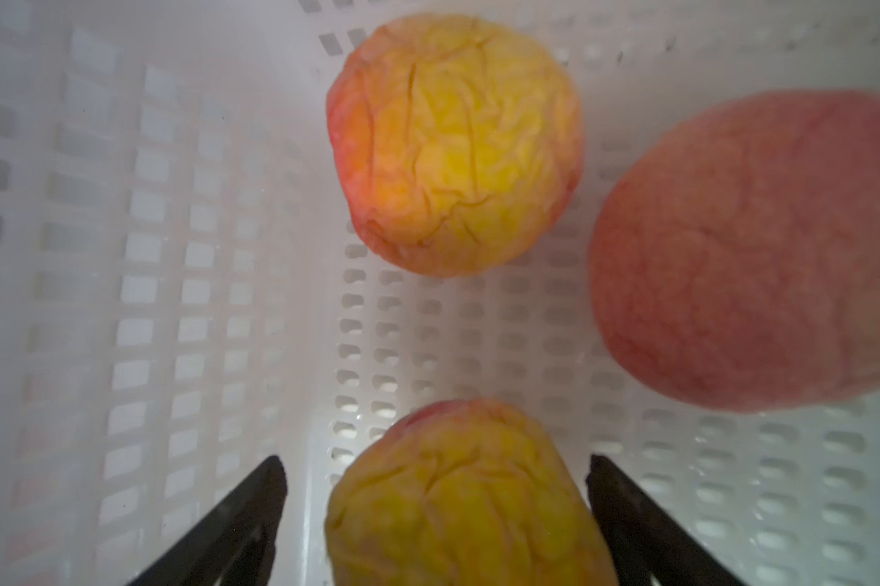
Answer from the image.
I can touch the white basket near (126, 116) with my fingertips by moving 76 mm left, 84 mm up and 27 mm forward.
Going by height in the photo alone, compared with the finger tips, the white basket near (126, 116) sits higher.
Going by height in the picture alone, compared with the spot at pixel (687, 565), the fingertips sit higher.
